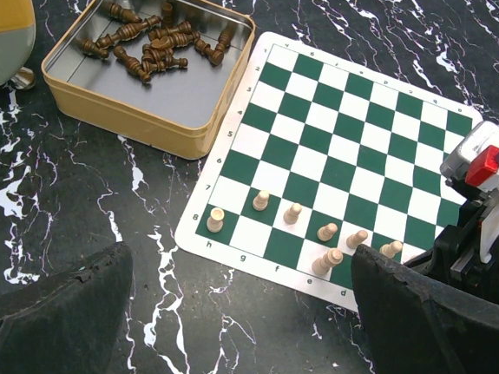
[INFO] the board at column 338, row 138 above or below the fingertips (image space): above
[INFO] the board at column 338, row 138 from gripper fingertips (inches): 14.0
